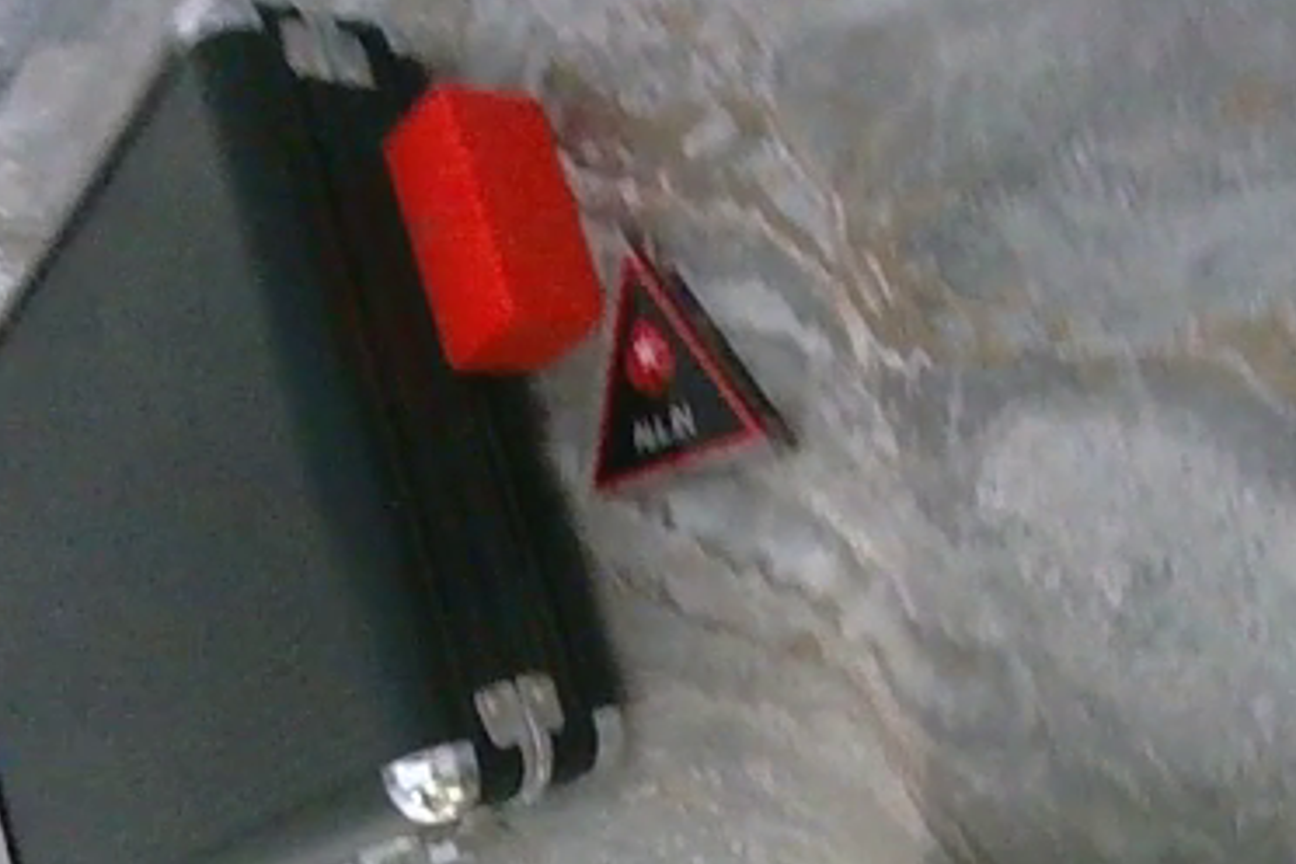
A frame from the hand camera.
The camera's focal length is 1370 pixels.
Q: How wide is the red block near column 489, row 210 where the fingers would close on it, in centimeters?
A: Probably around 3.9 cm.
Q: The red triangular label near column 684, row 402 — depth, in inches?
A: Roughly 12.0 in from the viewpoint.
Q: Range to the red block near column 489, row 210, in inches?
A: 12.3 in, roughly.
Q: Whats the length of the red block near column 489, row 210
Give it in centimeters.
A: It's 6.7 cm long.
